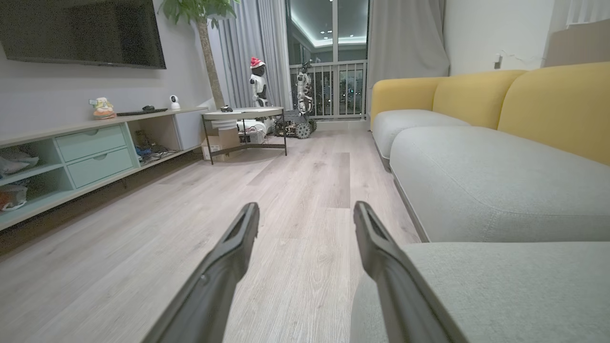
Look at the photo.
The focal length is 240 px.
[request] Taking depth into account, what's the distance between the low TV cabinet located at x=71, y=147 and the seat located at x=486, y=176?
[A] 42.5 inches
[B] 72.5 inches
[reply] [B] 72.5 inches
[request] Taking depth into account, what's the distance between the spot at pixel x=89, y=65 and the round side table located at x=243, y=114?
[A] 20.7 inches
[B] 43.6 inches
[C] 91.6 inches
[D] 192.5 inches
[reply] [B] 43.6 inches
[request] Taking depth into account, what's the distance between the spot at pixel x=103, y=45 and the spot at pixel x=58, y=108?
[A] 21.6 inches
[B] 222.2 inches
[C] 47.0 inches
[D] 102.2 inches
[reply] [A] 21.6 inches
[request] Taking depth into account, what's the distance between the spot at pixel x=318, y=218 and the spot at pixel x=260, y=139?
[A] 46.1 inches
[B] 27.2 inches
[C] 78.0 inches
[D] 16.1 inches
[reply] [C] 78.0 inches
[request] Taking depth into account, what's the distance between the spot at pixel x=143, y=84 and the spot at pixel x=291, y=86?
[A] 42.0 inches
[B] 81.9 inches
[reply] [B] 81.9 inches
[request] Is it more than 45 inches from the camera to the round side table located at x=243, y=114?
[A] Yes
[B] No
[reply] [A] Yes
